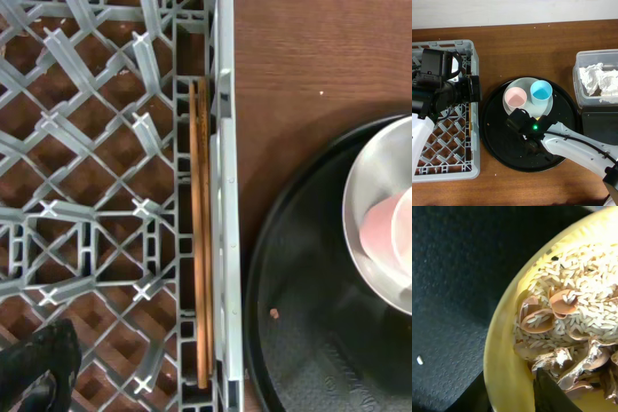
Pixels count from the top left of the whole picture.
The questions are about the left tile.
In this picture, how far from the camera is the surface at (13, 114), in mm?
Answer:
332 mm
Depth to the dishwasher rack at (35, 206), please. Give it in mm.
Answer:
316 mm
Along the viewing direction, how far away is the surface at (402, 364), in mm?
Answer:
313 mm
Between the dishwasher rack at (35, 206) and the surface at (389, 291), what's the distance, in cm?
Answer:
30.4 cm
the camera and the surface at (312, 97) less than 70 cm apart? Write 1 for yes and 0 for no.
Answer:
1
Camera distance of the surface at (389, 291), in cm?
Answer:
30.9 cm
